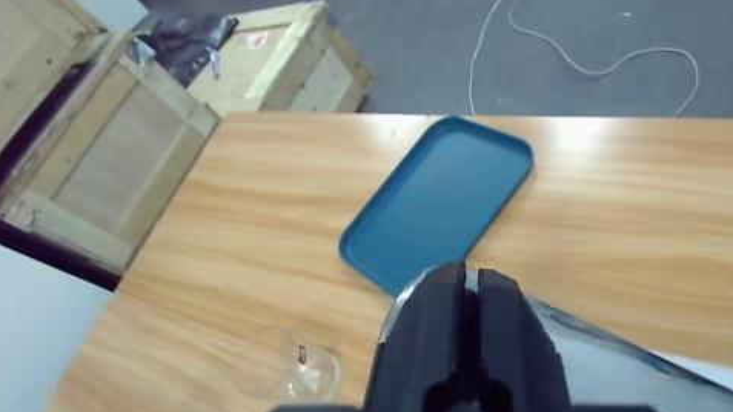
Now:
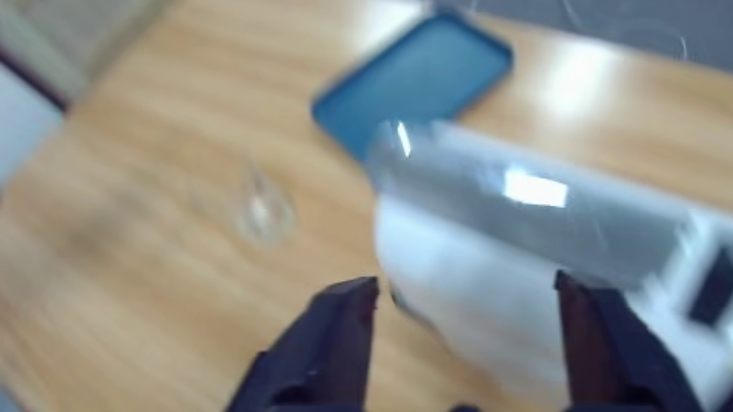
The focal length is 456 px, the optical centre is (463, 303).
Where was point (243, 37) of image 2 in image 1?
[262, 184]
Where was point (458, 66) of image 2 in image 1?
[478, 173]
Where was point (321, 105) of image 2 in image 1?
[348, 241]
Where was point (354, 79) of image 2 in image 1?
[375, 207]
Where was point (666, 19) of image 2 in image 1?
[667, 38]
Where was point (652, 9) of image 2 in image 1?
[650, 33]
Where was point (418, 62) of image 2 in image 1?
[436, 176]
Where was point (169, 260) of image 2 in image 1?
out of view
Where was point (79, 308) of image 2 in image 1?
out of view
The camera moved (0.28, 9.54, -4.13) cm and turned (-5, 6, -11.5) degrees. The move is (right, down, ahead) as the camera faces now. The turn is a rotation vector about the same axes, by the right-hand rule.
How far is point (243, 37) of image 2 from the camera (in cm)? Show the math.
Same point in image 1: (262, 184)
Lens distortion: small
With the camera's turn undone = (262, 184) rotated by (5, -6, 11.5) degrees = (230, 87)
Shift in y = 87 - 37 = 50 px
Pixels from centre = 87 - 303 = -216 px
Depth = (focal length * move down - pixels from centre * move ahead) / shift = (456 * 9.54 - (-216) * (-4.13)) / 50 = (4350.24 - 892.08) / 50 = 3458.16 / 50 = 69.2 cm
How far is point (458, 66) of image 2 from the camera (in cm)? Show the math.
Same point in image 1: (478, 173)
Lens distortion: small
With the camera's turn undone = (478, 173) rotated by (5, -6, 11.5) degrees = (461, 130)
Shift in y = 130 - 66 = 64 px
Pixels from centre = 130 - 303 = -173 px
Depth = (focal length * move down - pixels from centre * move ahead) / shift = (456 * 9.54 - (-173) * (-4.13)) / 64 = (4350.24 - 714.49) / 64 = 3635.75 / 64 = 56.8 cm
